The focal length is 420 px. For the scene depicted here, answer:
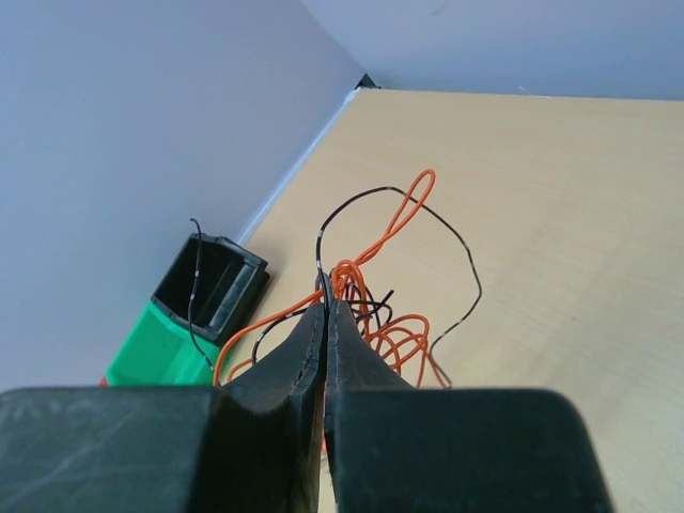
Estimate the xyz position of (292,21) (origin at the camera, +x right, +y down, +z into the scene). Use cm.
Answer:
(-7.8, -35.8, 63.1)

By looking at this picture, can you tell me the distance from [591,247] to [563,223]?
3.0cm

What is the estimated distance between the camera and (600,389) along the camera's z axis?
0.23 metres

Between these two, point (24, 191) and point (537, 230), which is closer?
point (537, 230)

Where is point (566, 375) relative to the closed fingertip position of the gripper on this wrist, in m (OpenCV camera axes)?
(0.137, 0.050, 0.099)

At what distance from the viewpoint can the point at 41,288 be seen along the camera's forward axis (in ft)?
2.00

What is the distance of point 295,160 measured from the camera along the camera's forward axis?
2.330ft

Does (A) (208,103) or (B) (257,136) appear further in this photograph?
(B) (257,136)

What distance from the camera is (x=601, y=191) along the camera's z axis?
29.3 cm

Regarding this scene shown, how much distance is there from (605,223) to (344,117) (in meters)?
0.47

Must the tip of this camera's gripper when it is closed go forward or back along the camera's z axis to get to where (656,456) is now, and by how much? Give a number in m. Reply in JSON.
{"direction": "forward", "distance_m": 0.053}

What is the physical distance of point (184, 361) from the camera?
0.61m

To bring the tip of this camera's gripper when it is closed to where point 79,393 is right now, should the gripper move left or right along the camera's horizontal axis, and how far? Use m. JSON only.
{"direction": "left", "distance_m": 0.016}

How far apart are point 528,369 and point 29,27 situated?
25.67 inches

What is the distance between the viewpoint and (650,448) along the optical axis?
0.673 ft

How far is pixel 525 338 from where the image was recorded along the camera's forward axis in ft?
0.91

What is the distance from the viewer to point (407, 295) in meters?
0.37

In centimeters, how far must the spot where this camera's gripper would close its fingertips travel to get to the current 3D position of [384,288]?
25.5

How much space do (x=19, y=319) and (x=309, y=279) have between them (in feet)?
1.49

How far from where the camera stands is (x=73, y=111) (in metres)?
0.55

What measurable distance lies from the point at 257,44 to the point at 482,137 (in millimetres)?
392

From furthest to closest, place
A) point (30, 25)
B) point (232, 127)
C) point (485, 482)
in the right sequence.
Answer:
point (232, 127), point (30, 25), point (485, 482)

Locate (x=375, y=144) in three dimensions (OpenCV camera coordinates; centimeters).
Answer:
(4.1, -15.0, 55.2)

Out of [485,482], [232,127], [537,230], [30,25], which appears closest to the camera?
[485,482]

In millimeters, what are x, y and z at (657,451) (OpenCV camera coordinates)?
(152, 93, 203)

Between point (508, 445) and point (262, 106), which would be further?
point (262, 106)

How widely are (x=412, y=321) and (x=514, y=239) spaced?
105mm
